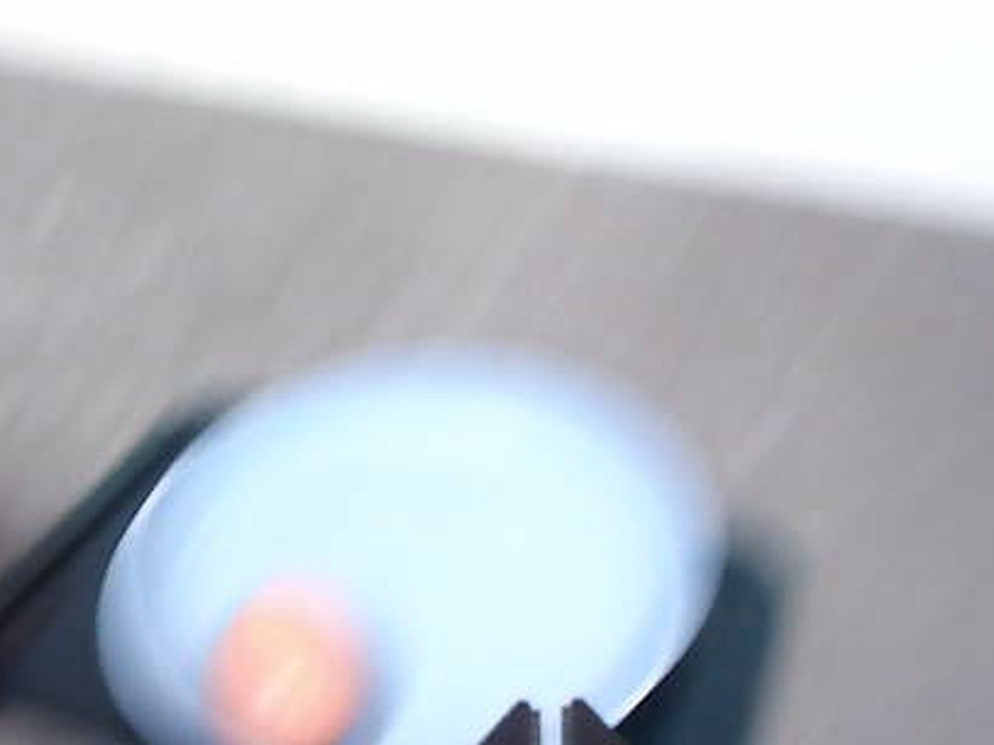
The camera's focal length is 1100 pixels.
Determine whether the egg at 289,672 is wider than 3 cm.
Yes
